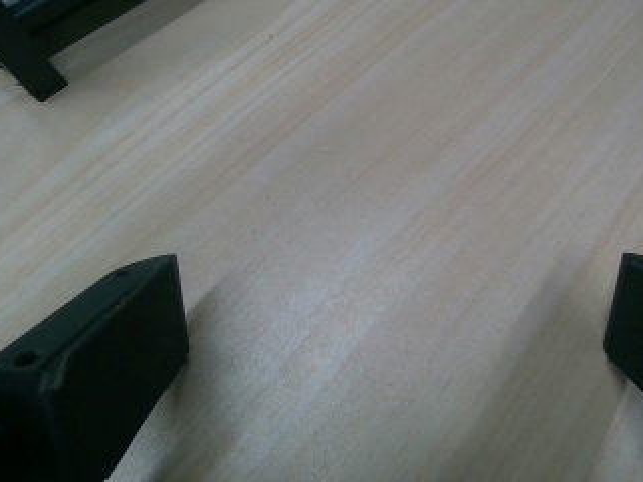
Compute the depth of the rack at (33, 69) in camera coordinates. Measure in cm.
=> approximately 19.4 cm
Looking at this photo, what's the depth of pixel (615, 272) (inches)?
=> approximately 5.2 in
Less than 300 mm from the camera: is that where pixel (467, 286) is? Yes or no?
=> yes
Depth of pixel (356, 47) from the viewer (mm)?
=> approximately 195 mm
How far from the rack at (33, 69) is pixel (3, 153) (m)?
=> approximately 0.039 m
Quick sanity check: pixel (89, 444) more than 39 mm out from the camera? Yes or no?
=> yes
